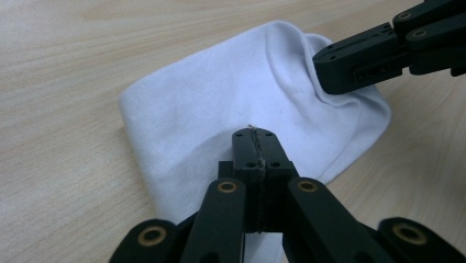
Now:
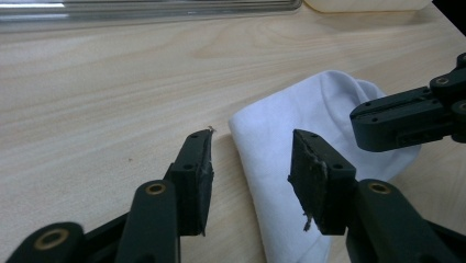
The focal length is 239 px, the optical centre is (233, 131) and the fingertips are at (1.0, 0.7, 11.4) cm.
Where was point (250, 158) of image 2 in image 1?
[143, 154]
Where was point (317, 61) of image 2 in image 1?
[269, 16]
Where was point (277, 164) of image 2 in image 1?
[188, 162]
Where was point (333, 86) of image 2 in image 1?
[282, 43]
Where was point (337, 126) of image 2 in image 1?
[287, 95]
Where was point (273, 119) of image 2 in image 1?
[184, 95]
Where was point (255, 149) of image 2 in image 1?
[152, 141]
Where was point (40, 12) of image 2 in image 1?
out of view
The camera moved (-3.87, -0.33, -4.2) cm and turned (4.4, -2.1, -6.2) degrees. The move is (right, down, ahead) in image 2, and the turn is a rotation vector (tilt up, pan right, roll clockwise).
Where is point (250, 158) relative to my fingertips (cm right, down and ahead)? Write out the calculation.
Match in image 1: (143, 154)
Lens distortion: small
With the camera's turn undone = (143, 154) rotated by (-4.4, 2.1, 6.2) degrees = (149, 163)
Parallax in x = 149 - 250 = -101 px
Pixels from centre = 149 - 233 = -84 px
Depth = (focal length × move right - pixels from centre × move ahead) / parallax = (239 × (-3.87) - (-84) × (-4.2)) / (-101) = (-924.93 - 352.8) / (-101) = -1277.73 / (-101) = 12.7 cm
Right of the camera = (x - centre x) × depth / focal length = (250 - 233) × 12.7 / 239 = 0.9 cm
Down from the camera = (y - centre y) × depth / focal length = (158 - 131) × 12.7 / 239 = 1.4 cm
Offset = (right, down, depth) - fingertips = (0.9, 1.4, 12.7) - (1.0, 0.7, 11.4) = (-0.1, 0.7, 1.3) cm
Would closing now pinch that exact spot? maybe
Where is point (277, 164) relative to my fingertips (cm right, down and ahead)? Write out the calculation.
Match in image 1: (188, 162)
Lens distortion: small
With the camera's turn undone = (188, 162) rotated by (-4.4, 2.1, 6.2) degrees = (192, 176)
Parallax in x = 192 - 277 = -85 px
Pixels from centre = 192 - 233 = -41 px
Depth = (focal length × move right - pixels from centre × move ahead) / parallax = (239 × (-3.87) - (-41) × (-4.2)) / (-85) = (-924.93 - 172.2) / (-85) = -1097.13 / (-85) = 12.9 cm
Right of the camera = (x - centre x) × depth / focal length = (277 - 233) × 12.9 / 239 = 2.4 cm
Down from the camera = (y - centre y) × depth / focal length = (164 - 131) × 12.9 / 239 = 1.8 cm
Offset = (right, down, depth) - fingertips = (2.4, 1.8, 12.9) - (1.0, 0.7, 11.4) = (1.4, 1.1, 1.5) cm
Would closing now pinch that exact spot? maybe
